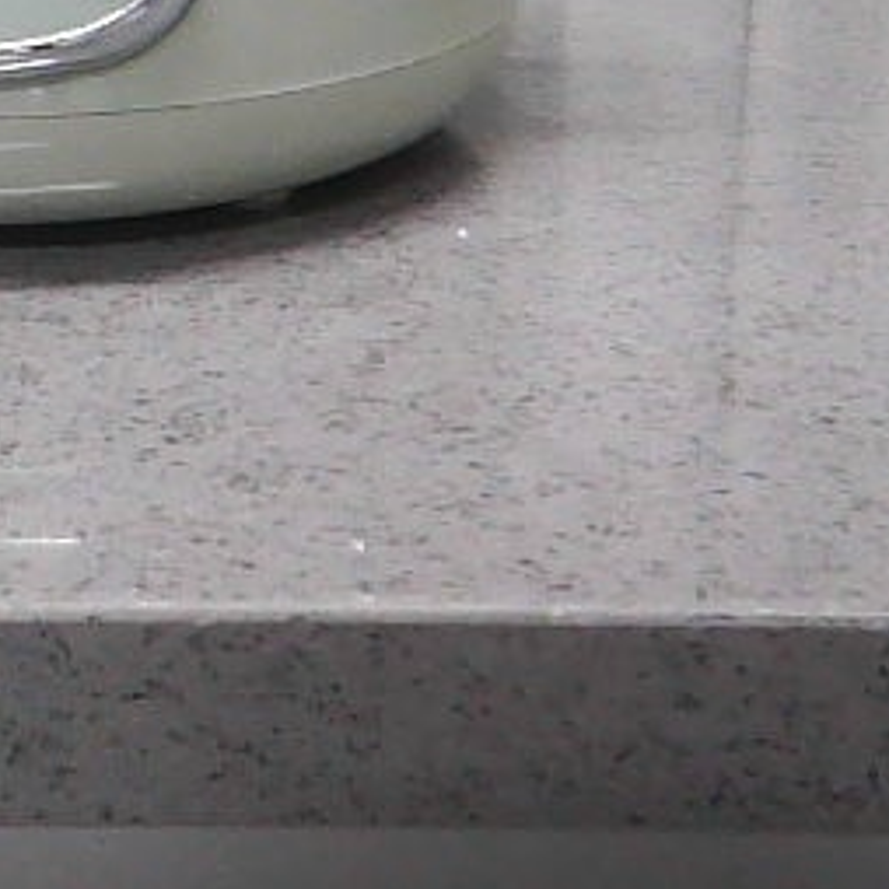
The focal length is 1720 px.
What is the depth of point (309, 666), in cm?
25.5
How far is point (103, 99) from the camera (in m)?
0.344
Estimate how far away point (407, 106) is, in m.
0.388
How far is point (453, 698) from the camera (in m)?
0.257
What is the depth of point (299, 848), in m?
0.293
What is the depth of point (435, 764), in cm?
26.1
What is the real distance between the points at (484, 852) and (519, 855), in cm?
0.6
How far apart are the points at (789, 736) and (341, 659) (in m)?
0.068
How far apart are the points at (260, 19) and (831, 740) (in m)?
0.182
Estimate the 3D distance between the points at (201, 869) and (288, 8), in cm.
17.1
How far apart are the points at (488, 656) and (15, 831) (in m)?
0.093
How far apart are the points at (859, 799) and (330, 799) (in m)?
0.081
